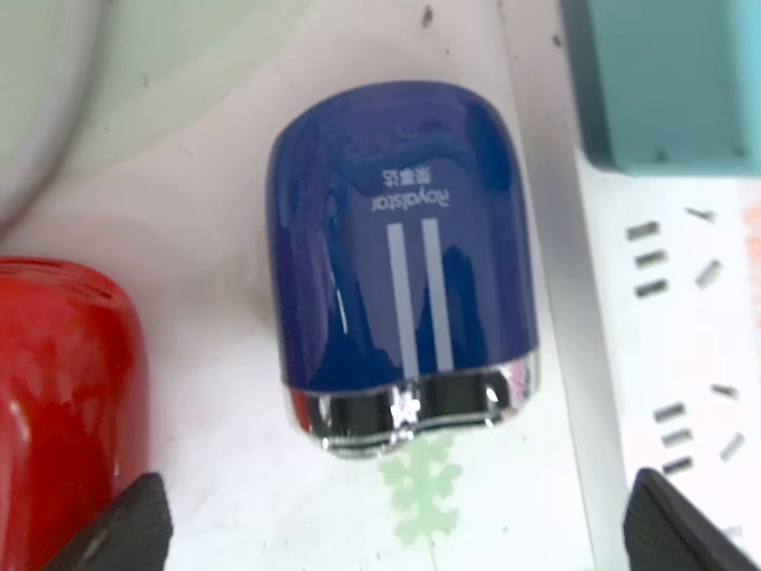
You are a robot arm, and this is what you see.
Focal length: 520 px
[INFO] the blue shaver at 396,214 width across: 5.4 centimetres
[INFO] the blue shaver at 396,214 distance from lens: 10.1 centimetres
